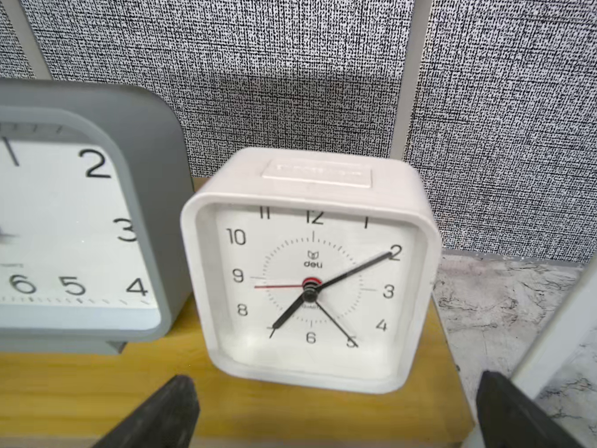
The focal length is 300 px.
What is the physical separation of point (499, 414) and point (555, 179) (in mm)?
460

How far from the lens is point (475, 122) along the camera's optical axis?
379 mm

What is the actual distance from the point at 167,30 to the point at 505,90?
436 mm

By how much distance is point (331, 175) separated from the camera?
0.339 ft

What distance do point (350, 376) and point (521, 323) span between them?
33.5cm

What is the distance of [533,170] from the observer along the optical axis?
0.392 metres

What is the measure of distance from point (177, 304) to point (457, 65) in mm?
394

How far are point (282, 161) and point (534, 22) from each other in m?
0.393

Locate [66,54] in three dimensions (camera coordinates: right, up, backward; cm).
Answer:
(-30.8, 21.3, -44.7)

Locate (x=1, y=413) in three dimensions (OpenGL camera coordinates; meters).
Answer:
(-0.118, -0.071, -0.137)

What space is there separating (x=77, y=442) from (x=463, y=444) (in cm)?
15.2

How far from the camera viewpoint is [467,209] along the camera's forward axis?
0.441 metres

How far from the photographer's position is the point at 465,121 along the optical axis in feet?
1.252

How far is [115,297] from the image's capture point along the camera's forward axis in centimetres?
14.9

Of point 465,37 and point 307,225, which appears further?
point 465,37

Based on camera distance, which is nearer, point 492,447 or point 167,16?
point 492,447

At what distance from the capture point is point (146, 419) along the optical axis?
0.080m

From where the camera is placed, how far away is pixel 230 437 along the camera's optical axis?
123mm

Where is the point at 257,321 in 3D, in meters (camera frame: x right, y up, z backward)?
(-0.016, -0.037, -0.126)

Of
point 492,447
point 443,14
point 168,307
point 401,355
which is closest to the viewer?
point 492,447

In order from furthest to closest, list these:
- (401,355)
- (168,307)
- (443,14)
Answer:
(443,14)
(168,307)
(401,355)

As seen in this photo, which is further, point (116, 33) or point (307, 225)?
point (116, 33)

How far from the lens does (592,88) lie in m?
0.327
